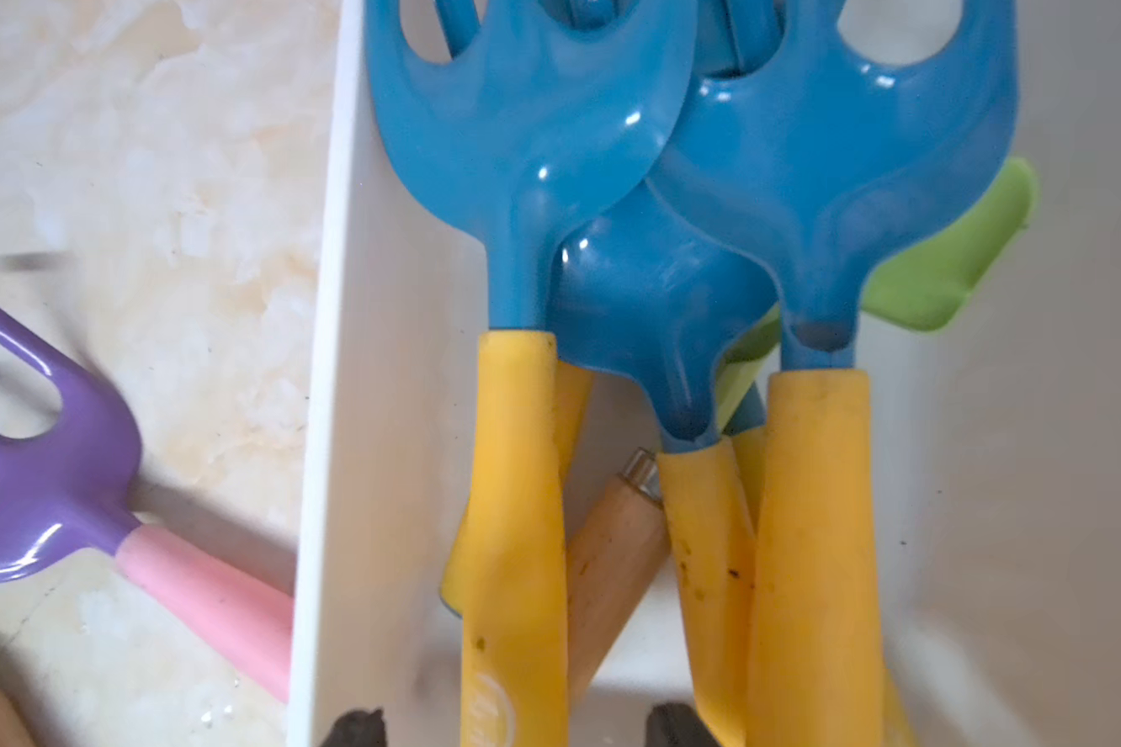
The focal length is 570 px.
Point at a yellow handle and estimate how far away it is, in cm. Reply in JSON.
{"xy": [512, 655], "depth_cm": 12.0}
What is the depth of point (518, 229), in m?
0.12
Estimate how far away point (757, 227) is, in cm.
11.3
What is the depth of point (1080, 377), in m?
0.12
